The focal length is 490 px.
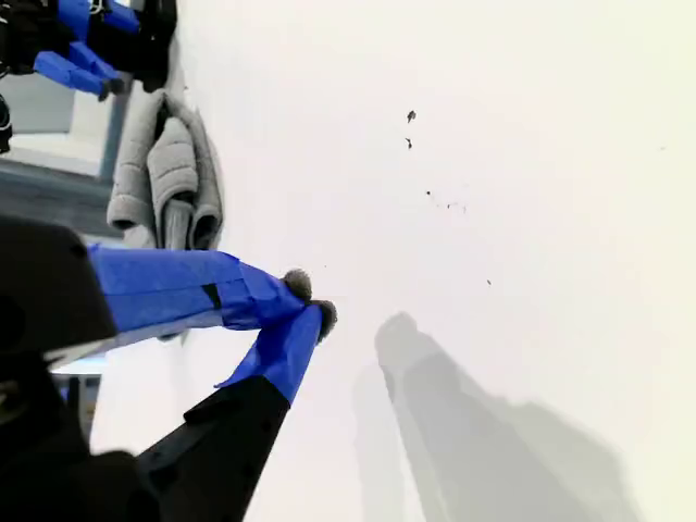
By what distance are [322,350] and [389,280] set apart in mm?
48

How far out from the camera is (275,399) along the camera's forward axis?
0.102m

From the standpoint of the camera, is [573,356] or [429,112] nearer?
[573,356]

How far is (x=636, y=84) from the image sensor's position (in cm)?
9.7

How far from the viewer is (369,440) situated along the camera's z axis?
156 mm

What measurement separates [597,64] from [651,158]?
0.026m

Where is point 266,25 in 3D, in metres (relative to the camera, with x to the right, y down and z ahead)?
(-0.049, -0.135, 0.283)

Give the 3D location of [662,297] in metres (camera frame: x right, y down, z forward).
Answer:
(0.056, 0.007, 0.089)

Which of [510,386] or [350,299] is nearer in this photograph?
[510,386]

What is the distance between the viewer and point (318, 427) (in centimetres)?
18.4

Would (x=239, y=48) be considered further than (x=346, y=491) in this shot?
Yes

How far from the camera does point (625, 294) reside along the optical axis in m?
0.094

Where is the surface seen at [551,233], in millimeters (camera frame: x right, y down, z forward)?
(44, -6, 109)

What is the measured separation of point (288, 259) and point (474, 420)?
123 mm

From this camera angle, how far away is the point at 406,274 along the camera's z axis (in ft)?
0.492

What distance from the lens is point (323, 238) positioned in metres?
0.196

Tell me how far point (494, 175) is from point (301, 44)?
0.501 feet

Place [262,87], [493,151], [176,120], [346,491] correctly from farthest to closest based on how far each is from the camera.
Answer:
[176,120] → [262,87] → [346,491] → [493,151]

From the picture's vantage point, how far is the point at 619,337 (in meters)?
0.094

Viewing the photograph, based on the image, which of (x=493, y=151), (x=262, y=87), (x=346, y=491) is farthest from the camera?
(x=262, y=87)

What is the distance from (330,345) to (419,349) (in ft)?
0.165

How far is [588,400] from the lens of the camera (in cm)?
9.8

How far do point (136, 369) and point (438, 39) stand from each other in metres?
0.461
